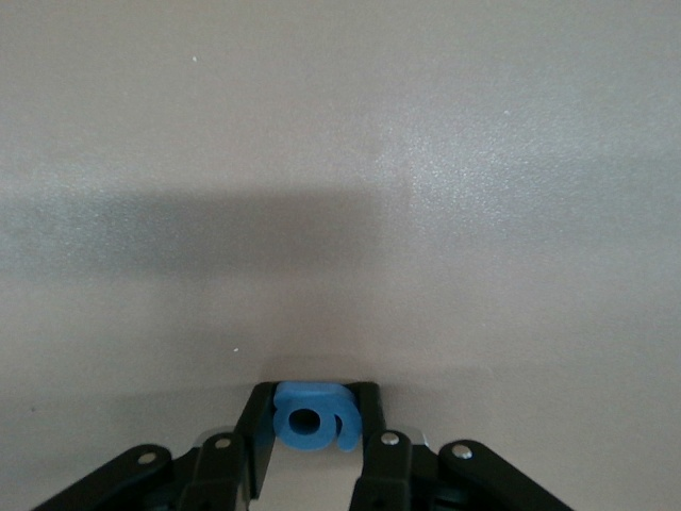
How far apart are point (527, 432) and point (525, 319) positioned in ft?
0.15

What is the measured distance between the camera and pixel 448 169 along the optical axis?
147 millimetres

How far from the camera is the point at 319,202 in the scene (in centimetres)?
14.9

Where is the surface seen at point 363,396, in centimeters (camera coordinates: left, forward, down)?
(-0.7, 14.5, 4.9)

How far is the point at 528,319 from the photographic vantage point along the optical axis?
15.4 centimetres

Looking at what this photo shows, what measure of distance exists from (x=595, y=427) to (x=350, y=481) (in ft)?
0.32

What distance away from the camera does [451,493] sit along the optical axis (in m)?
0.10

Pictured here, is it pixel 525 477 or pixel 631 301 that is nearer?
pixel 525 477

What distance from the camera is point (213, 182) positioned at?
0.484 feet

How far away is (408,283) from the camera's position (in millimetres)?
152

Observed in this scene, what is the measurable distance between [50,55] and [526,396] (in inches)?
8.38

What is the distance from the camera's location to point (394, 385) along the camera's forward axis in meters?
0.16

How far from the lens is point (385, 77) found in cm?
14.3

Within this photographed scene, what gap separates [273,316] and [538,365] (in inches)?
4.02

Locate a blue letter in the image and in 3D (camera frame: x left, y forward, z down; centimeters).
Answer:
(311, 421), at (1.2, 15.5, 6.2)

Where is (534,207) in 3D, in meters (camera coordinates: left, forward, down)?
(-0.070, 0.149, -0.018)

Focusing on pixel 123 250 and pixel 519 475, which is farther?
pixel 123 250
